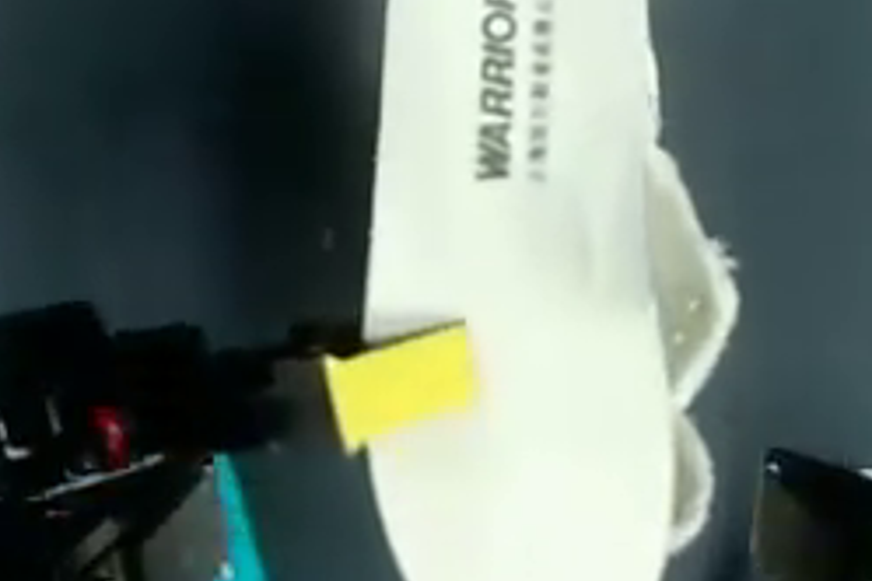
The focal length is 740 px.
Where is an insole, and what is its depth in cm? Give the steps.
Pixel: (520, 194)
Opposite edges: (374, 261), (651, 253)
Size in pixels = sqrt((651 - 374)^2 + (261 - 253)^2) = 277 px
Real size: about 7.1 cm
Depth = focal length * real size / size in pixels = 740 * 7.1 / 277 = 19.0 cm
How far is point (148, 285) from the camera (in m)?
0.39
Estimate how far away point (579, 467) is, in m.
0.19
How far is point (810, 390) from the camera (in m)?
0.37
